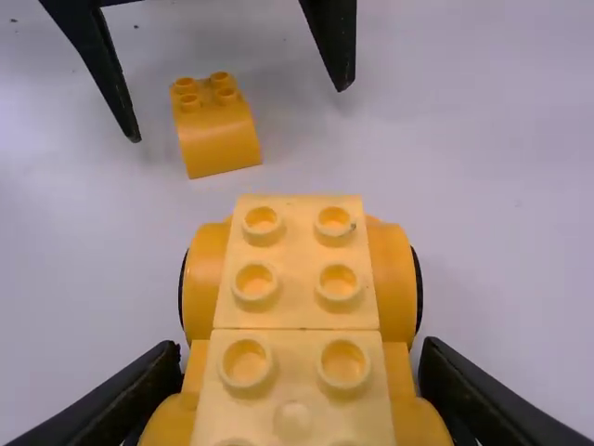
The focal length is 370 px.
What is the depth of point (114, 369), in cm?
10.4
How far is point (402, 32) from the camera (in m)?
0.26
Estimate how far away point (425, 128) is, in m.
0.18
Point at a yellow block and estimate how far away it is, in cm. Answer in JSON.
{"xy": [213, 120], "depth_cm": 15.2}
